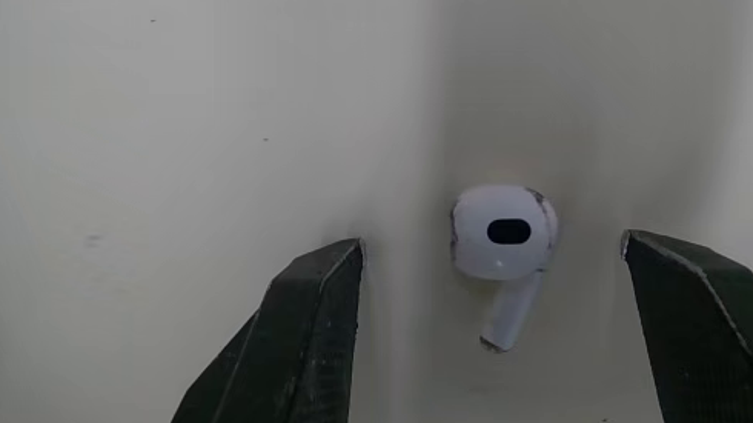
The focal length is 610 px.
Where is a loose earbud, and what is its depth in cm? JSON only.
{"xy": [501, 236], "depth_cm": 9.8}
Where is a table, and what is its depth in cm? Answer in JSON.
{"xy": [185, 8], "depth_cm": 9.0}
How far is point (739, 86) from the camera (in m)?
0.097
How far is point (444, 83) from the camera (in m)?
0.095
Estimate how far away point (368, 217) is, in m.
0.102
